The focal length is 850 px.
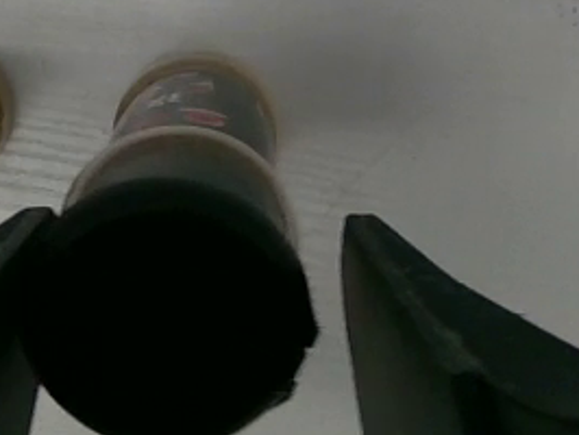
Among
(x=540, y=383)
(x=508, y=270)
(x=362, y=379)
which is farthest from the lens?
(x=508, y=270)

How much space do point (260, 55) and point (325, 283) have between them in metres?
0.06

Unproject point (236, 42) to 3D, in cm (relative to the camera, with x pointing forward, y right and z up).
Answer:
(20.5, -1.3, 4.3)

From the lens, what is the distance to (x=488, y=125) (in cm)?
21.4

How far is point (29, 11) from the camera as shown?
0.20 m

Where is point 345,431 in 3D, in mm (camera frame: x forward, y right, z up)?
(244, 15, -59)

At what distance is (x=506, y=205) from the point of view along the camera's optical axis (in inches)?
8.75

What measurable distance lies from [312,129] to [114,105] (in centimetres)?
5.0

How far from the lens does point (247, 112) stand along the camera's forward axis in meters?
0.18

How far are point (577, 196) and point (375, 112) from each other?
0.06 m

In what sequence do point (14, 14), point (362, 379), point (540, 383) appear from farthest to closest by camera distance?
point (14, 14)
point (362, 379)
point (540, 383)

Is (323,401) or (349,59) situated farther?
(323,401)

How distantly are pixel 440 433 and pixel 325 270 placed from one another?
0.454ft

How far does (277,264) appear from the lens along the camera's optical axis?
0.11m

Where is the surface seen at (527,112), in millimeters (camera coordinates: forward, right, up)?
(214, 59, 27)

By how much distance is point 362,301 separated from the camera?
0.14 meters

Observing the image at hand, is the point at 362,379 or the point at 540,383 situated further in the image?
the point at 362,379

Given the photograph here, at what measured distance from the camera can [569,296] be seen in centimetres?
23.2

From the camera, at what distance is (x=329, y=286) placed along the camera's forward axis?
0.23 meters

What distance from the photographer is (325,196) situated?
220mm

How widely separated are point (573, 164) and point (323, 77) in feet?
0.22

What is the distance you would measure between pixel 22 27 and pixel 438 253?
120 mm

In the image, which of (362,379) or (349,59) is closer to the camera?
(362,379)
